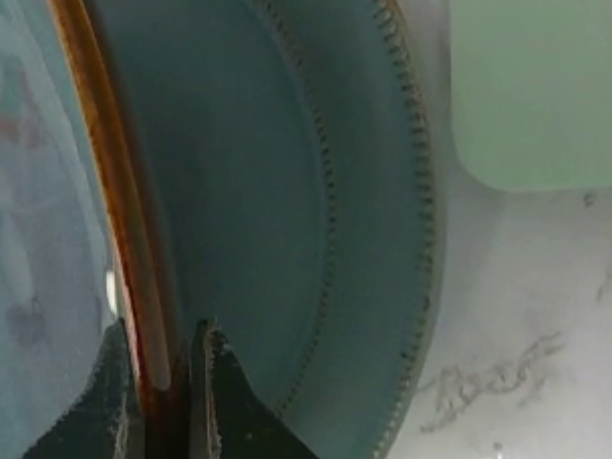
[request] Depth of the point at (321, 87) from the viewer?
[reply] about 18.0 centimetres
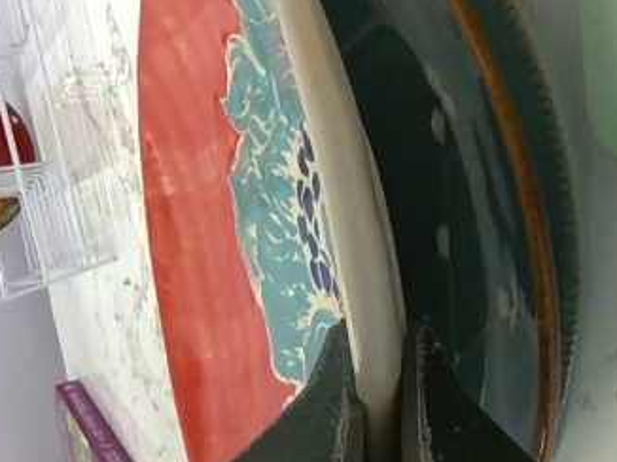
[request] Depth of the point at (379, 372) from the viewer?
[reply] about 11.0 centimetres
